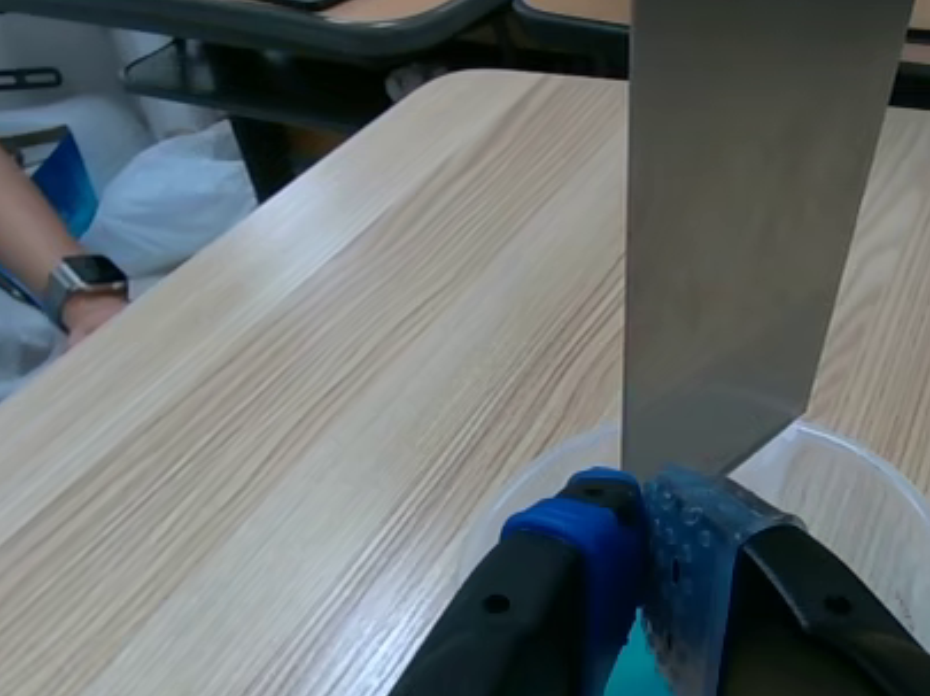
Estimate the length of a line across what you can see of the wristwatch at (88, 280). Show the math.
Physical size: about 6.2 cm
Edges: (45, 304), (115, 266)
Size in pixels = sqrt((115 - 45)^2 + (304 - 266)^2) = 80 px
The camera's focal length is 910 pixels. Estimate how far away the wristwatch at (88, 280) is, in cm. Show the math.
Distance from the camera = focal length * physical size / size in pixels = 910 * 6.2 / 80 = 70.5 cm
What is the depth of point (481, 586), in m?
0.09
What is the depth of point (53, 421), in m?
0.37
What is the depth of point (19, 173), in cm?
75.8
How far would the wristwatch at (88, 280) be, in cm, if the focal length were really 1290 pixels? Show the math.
Distance from the camera = focal length * physical size / size in pixels = 1290 * 6.2 / 80 = 100.0 cm
